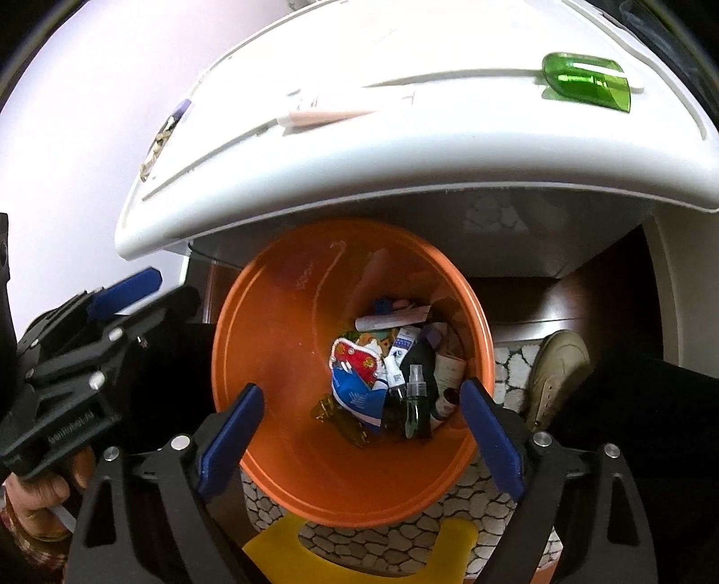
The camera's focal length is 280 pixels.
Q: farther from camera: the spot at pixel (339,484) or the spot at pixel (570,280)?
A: The spot at pixel (570,280).
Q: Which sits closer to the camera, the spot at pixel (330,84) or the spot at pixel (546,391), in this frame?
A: The spot at pixel (330,84).
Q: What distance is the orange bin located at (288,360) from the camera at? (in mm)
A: Approx. 301 millimetres.
